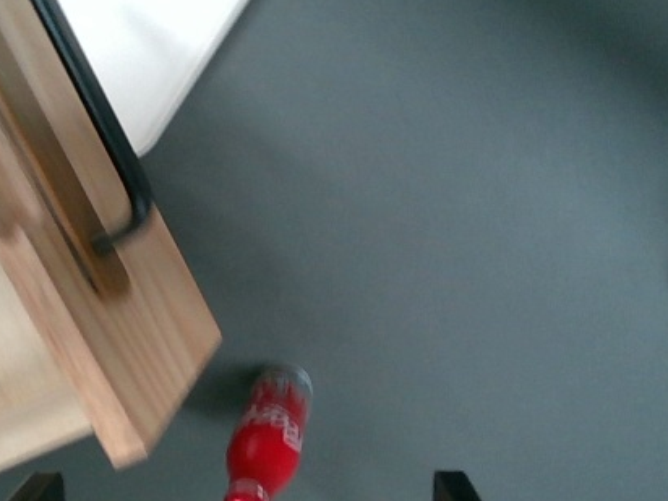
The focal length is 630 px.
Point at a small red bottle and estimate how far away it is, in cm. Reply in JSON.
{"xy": [261, 448], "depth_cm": 42.8}
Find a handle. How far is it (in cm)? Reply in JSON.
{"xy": [89, 89], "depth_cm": 24.4}
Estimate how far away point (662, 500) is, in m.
0.54
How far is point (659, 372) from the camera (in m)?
0.52
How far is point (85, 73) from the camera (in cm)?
24.3
